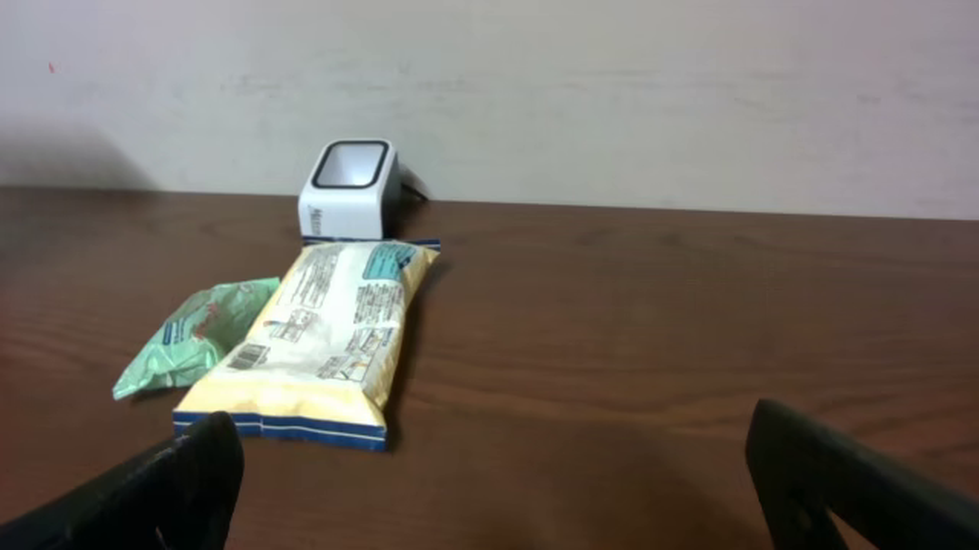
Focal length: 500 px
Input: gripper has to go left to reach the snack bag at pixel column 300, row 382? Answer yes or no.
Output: Yes
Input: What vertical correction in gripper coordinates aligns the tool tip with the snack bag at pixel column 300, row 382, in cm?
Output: 11.2 centimetres down
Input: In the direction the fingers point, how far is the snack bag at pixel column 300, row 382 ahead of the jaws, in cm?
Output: 17.0 centimetres
